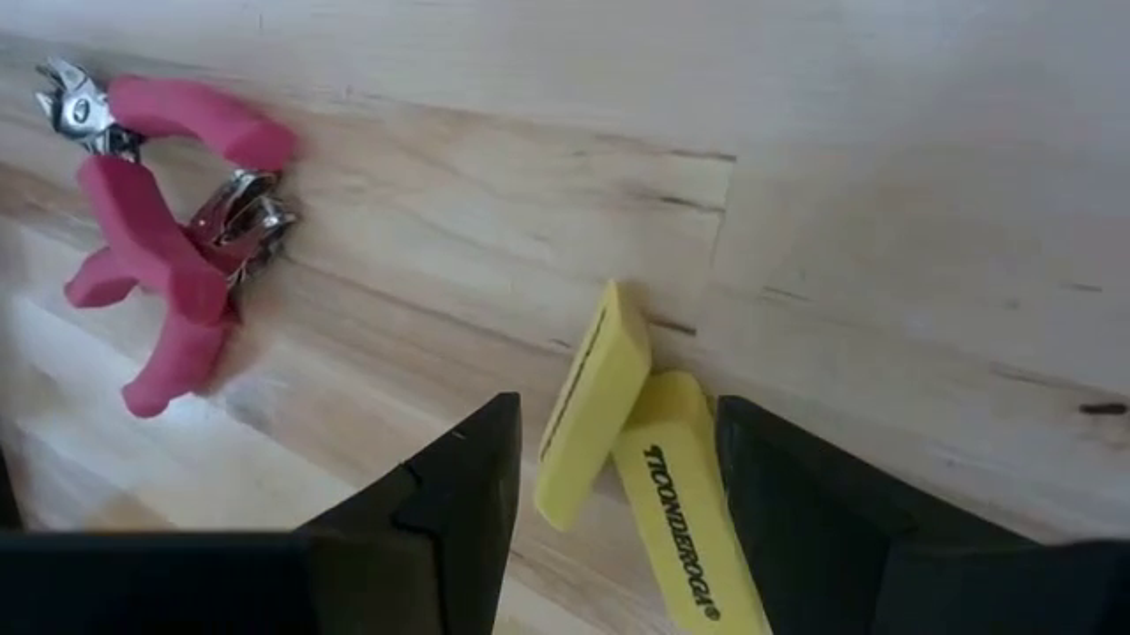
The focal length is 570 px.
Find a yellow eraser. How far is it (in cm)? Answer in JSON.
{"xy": [610, 371], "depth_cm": 12.1}
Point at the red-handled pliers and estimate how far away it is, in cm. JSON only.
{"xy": [189, 261], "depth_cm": 17.4}
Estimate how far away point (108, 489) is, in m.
0.34
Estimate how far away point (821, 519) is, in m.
0.07
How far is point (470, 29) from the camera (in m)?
0.14
